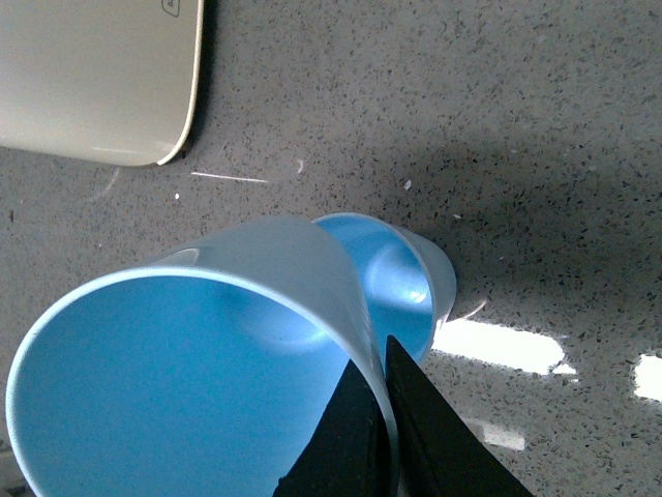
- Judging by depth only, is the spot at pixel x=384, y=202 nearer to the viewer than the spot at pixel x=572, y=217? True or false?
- False.
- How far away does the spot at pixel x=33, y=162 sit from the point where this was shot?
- Roughly 45.2 cm.
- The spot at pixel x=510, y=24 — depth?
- Roughly 21.4 cm.
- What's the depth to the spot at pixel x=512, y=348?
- Roughly 22.0 cm.
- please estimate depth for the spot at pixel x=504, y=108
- Roughly 21.7 cm.
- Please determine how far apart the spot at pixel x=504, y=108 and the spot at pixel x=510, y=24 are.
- Roughly 4.3 cm.
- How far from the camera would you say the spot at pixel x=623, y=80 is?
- Roughly 19.1 cm.
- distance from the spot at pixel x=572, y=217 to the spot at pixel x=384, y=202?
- Roughly 10.1 cm.
